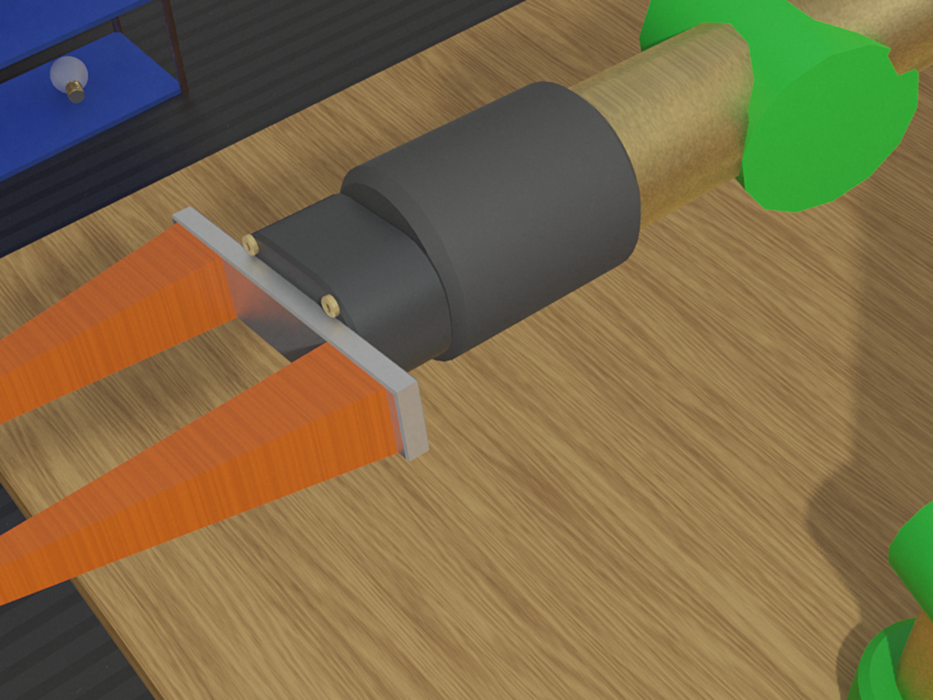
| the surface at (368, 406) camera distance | 28cm |
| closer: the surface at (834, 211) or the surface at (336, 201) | The surface at (336, 201) |
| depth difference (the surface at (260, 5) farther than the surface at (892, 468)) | 170cm |
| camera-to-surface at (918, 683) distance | 55cm |
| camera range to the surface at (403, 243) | 31cm |
